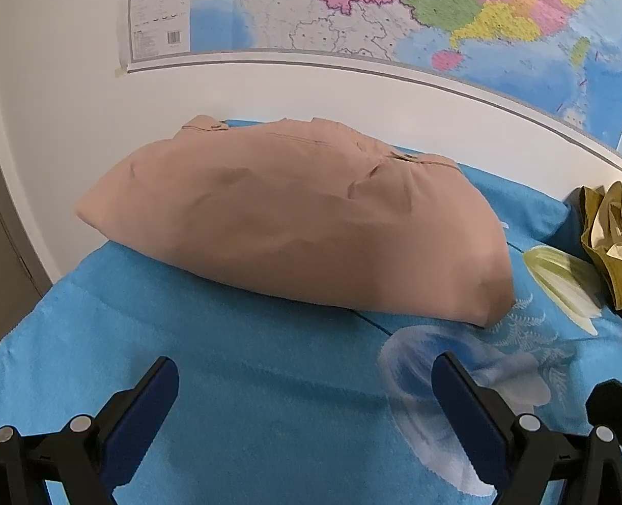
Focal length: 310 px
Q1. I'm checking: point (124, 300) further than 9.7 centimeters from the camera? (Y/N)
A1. Y

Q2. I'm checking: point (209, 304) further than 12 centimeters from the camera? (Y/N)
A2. Y

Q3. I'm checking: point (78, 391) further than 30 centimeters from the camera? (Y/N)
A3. N

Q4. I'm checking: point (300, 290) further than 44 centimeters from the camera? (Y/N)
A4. N

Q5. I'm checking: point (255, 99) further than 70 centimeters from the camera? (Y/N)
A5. N

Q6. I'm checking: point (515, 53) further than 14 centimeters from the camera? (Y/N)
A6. Y

